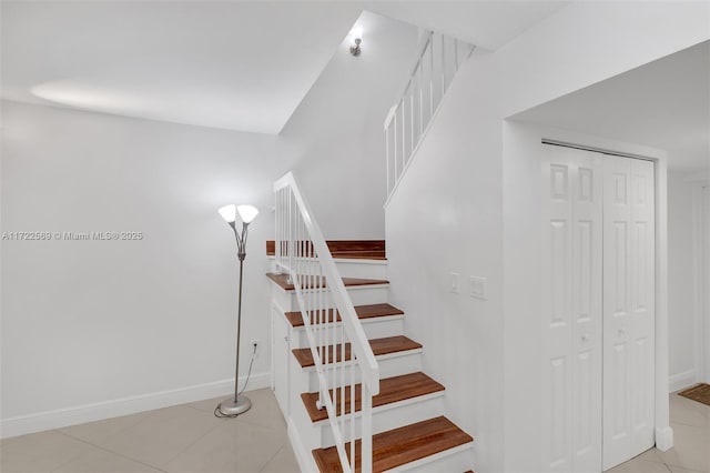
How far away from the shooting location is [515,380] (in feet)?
5.49

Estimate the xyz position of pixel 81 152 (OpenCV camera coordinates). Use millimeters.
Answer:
(-2152, -659, 2553)

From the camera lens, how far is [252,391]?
3.03 meters

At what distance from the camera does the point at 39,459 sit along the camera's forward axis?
2137mm

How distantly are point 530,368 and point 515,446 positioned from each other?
41cm

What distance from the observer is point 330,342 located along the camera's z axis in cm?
221

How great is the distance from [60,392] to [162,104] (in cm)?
235

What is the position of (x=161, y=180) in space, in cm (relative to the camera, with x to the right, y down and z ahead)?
(-167, -48, 280)

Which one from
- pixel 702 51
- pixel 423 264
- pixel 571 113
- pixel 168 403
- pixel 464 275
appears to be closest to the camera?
pixel 702 51

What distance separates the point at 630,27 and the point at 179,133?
305cm

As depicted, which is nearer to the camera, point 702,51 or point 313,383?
point 702,51

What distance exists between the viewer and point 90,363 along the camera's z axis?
8.50 ft

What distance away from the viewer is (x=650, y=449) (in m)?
2.25

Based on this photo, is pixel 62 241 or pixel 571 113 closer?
pixel 571 113

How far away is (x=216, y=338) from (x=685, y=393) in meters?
4.35

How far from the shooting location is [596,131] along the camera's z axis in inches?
72.3

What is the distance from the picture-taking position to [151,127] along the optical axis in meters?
2.76

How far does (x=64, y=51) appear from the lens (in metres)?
1.75

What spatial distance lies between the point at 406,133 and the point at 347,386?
2.24 meters

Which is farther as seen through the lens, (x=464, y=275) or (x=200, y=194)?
(x=200, y=194)

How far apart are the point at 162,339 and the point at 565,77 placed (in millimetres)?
3301

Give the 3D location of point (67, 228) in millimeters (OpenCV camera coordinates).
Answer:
(-2236, -65, 2520)

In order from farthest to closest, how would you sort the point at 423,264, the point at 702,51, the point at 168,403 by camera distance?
the point at 168,403 > the point at 423,264 > the point at 702,51
